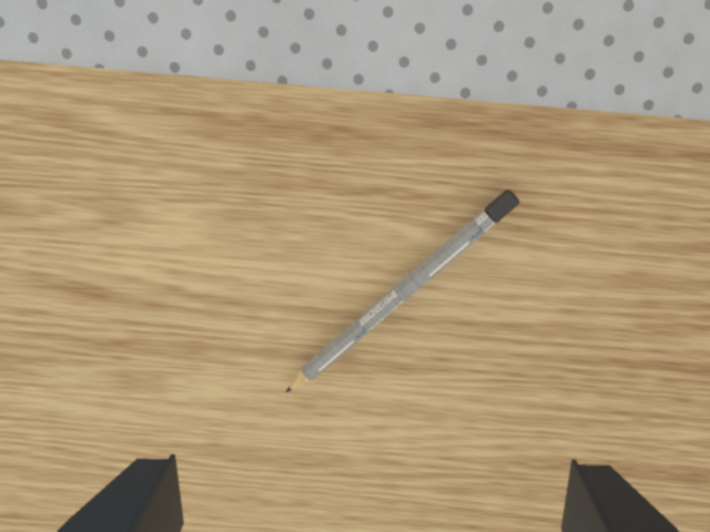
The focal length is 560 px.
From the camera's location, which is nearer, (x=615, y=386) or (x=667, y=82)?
(x=667, y=82)

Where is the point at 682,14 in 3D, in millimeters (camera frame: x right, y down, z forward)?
(112, -86, 188)

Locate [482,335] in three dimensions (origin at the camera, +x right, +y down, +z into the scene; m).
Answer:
(0.052, 0.029, 0.229)

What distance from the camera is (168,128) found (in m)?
0.210

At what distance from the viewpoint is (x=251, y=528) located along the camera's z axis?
266 millimetres

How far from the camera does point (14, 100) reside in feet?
0.689

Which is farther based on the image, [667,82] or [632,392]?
[632,392]

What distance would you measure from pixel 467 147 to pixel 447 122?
0.039ft

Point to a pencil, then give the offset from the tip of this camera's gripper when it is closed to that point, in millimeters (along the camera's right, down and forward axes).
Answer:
(407,286), offset (17, -38, 102)

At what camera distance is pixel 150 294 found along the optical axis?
0.231 metres

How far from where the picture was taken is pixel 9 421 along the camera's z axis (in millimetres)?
254

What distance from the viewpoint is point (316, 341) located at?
0.767ft

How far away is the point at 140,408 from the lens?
0.249 metres

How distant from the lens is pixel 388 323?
22.9 centimetres

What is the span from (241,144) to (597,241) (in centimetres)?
14.1

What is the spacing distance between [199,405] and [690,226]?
0.700 feet

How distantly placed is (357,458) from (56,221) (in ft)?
0.523
